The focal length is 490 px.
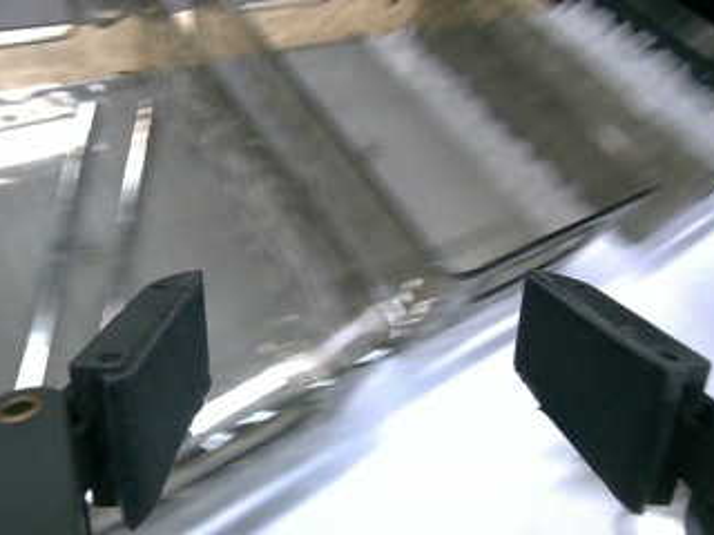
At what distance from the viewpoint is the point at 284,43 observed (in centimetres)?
37.1

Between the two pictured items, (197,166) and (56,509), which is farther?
(197,166)

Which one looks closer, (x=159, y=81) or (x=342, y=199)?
(x=342, y=199)

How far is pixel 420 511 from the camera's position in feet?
0.689

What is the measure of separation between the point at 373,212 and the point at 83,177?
16.4 cm

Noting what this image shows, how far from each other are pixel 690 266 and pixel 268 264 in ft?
0.978

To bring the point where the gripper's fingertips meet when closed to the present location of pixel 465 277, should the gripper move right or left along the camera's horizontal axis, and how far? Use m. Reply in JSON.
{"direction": "right", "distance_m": 0.039}

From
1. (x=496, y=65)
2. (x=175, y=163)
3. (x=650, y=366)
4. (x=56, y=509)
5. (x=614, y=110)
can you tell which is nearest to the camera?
(x=56, y=509)

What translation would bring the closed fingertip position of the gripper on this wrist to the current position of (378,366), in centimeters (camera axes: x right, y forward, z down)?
(0.8, 12.9, 4.2)

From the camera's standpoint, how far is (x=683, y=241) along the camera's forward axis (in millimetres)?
366

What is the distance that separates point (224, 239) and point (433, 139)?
0.585 feet

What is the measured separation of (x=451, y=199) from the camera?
1.062 ft

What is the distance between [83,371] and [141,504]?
0.022m

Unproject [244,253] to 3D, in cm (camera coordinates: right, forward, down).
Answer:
(-6.0, 25.5, -0.8)

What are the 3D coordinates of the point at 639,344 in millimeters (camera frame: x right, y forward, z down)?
(41, 73, 11)

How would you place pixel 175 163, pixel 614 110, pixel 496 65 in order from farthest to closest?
pixel 496 65
pixel 614 110
pixel 175 163

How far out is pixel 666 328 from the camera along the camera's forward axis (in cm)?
31.1

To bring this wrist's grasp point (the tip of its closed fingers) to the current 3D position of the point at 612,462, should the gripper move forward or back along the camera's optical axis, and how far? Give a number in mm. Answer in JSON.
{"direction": "back", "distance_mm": 36}

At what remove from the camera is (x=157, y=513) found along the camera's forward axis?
0.590 feet

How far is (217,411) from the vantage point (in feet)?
0.678

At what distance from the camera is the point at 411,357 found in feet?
0.825

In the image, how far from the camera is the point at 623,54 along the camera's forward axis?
438mm

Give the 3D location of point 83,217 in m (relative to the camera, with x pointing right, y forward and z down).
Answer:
(-0.142, 0.241, -0.026)

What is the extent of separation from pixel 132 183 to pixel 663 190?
321 millimetres

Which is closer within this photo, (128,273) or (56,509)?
(56,509)

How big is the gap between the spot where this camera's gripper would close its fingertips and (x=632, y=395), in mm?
57
